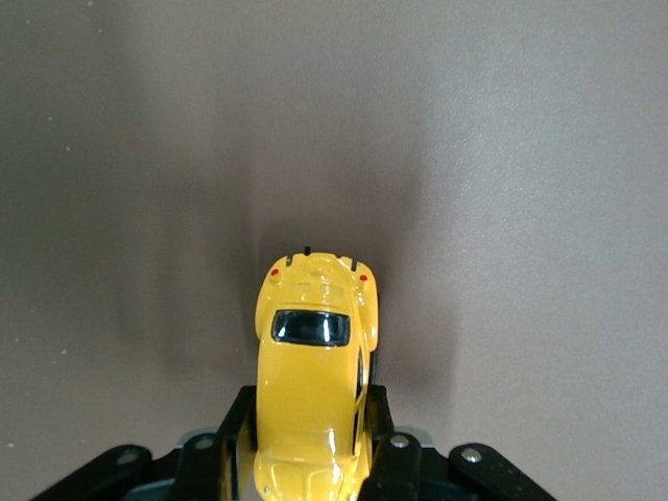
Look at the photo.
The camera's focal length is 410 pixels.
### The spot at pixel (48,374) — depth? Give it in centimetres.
18.9 centimeters

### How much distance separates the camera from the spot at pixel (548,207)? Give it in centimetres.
14.9 centimeters

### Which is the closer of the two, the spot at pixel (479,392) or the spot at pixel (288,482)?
the spot at pixel (288,482)

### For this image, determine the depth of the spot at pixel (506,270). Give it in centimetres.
15.5 centimeters

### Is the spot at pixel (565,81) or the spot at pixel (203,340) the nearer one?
the spot at pixel (565,81)

